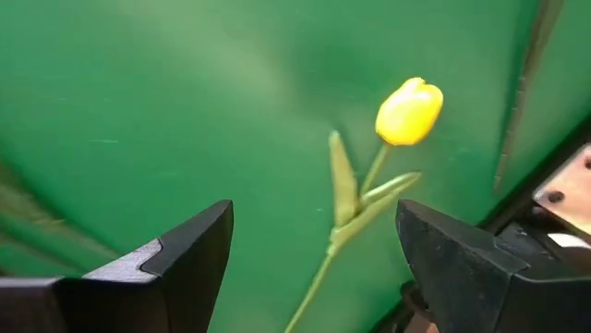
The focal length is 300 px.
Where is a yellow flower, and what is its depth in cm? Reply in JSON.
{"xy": [411, 107], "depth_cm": 19.7}
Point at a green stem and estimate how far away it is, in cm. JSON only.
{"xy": [382, 154], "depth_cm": 24.2}
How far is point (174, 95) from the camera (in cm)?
25.1
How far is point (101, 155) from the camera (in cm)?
28.3
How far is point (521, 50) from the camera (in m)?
0.20
